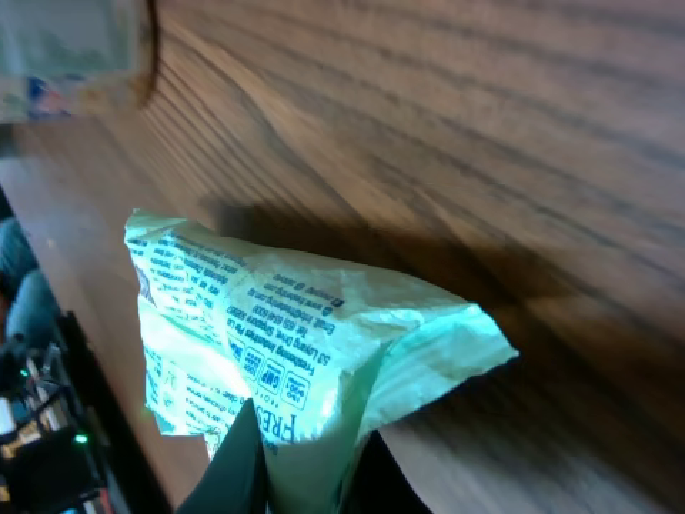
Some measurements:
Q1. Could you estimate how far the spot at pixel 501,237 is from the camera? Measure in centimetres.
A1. 8.1 cm

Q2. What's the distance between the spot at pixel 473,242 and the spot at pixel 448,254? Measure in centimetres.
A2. 0.6 cm

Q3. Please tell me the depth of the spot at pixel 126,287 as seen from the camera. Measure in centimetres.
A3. 27.2 cm

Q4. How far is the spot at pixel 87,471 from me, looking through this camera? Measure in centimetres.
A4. 7.7 cm

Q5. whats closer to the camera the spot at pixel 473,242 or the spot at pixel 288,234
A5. the spot at pixel 473,242

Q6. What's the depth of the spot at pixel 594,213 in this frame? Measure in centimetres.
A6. 6.9 cm

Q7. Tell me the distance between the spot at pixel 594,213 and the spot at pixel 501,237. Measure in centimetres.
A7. 1.6 cm

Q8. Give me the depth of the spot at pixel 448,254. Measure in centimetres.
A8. 9.0 cm

